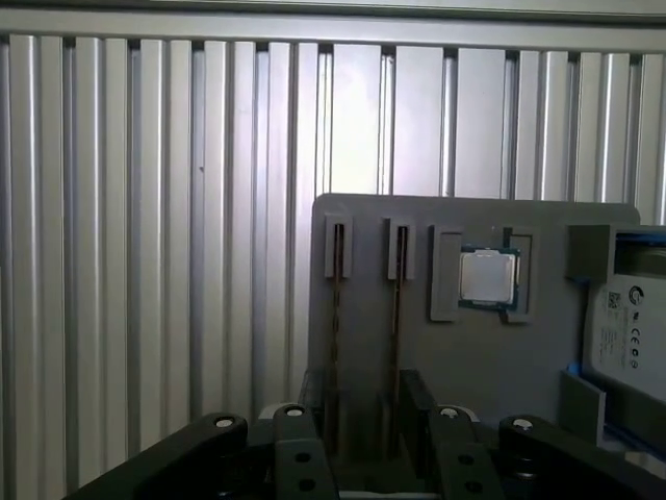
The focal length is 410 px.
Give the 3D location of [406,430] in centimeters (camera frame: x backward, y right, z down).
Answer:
(-13.4, 2.4, 5.7)

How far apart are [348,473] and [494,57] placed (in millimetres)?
278

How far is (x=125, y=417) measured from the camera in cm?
26.5

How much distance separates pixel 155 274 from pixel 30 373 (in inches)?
4.14

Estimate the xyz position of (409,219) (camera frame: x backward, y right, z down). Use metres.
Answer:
(-0.234, 0.043, -0.020)

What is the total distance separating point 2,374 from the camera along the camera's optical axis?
263 mm

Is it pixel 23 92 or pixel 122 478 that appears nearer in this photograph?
pixel 122 478

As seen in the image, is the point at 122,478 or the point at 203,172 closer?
the point at 122,478

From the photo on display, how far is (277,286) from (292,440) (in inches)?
6.67

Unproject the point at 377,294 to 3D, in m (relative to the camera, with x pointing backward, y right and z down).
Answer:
(-0.254, 0.027, 0.024)

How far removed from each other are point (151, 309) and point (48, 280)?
2.70 inches

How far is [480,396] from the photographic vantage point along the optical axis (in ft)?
0.851

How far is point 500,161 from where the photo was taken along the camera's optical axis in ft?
0.852

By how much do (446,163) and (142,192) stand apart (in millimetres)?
194

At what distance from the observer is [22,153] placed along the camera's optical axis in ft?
0.842

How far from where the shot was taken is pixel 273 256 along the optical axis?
261 mm

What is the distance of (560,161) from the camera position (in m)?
0.261

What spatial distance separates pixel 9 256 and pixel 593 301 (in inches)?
14.37

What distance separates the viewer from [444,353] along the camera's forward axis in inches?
10.15

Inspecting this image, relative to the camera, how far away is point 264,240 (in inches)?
10.28

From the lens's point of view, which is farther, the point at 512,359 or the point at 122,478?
the point at 512,359
